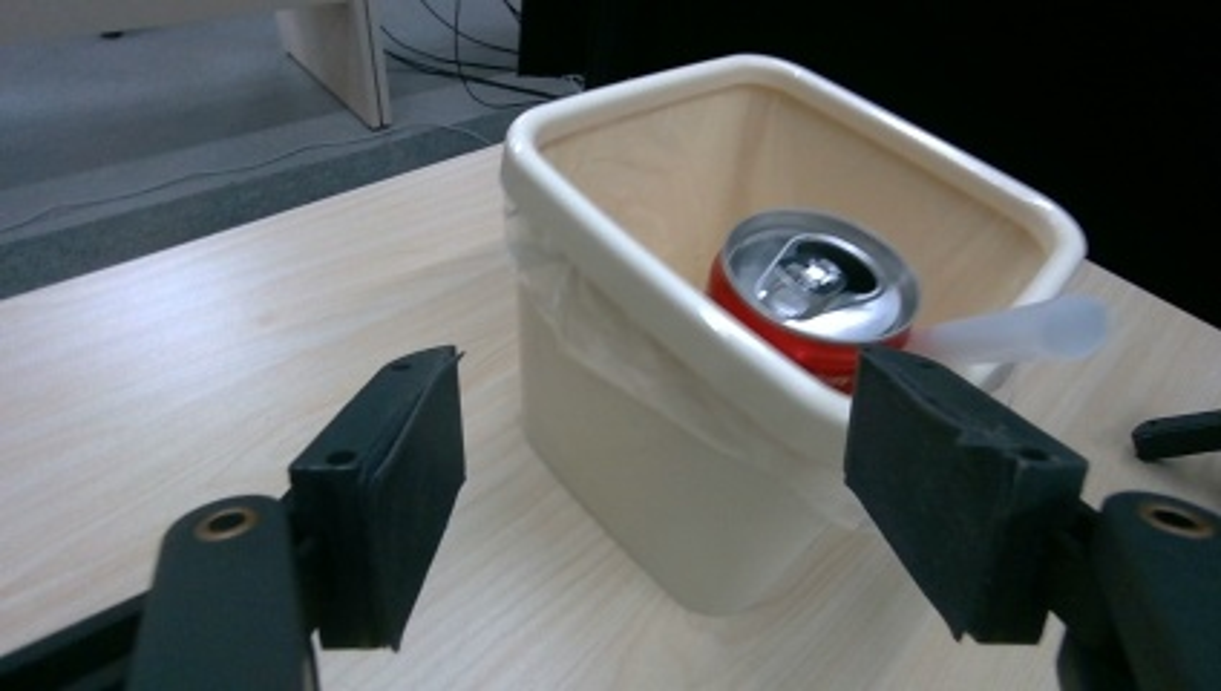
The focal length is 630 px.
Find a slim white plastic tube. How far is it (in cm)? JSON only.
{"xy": [1052, 329], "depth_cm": 11.3}
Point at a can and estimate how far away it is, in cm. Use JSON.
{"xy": [810, 280], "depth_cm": 16.9}
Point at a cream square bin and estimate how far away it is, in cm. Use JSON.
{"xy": [683, 430], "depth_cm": 19.0}
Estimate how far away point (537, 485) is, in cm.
28.6
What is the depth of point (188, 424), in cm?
28.3
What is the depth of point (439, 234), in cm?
39.9
